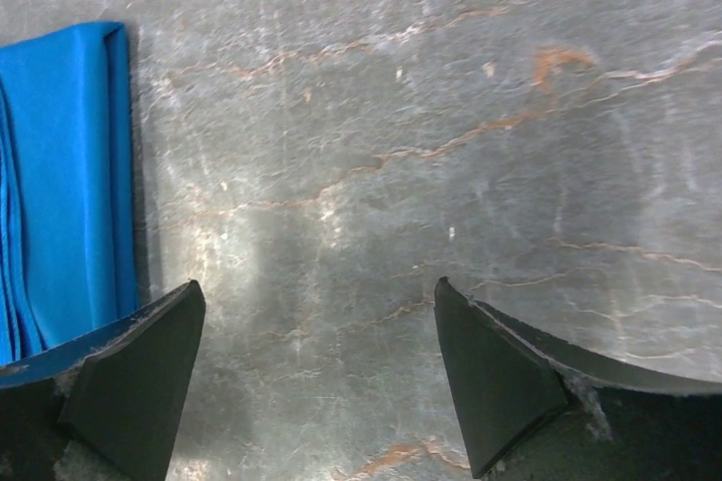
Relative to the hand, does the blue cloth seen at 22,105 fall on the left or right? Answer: left
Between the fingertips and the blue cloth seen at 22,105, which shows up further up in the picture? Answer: the blue cloth seen at 22,105
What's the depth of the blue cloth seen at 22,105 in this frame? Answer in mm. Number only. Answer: 237
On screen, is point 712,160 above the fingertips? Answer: yes
